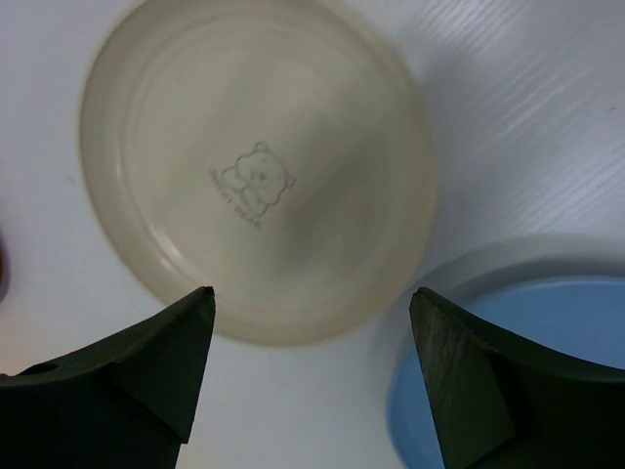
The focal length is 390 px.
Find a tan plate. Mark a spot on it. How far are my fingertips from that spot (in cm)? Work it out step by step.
Where the fingertips would meet: pixel (312, 295), depth ~ 14.9 cm
Tan plate: pixel (259, 166), depth ~ 21.4 cm
Forward = object depth - fingertip depth = 21.4 - 14.9 = 6.5 cm
Right of the fingertips ~ -3.1 cm
Down from the fingertips ~ -6.2 cm
Straight-line distance = sqrt(forward**2 + right**2 + down**2) = sqrt(6.5**2 + (-3.1)**2 + (-6.2)**2) = 9.5 cm
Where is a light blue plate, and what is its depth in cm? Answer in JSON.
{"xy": [573, 317], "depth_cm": 19.8}
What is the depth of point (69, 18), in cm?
20.7
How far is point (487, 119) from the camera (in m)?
0.176
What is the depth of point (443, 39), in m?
0.168
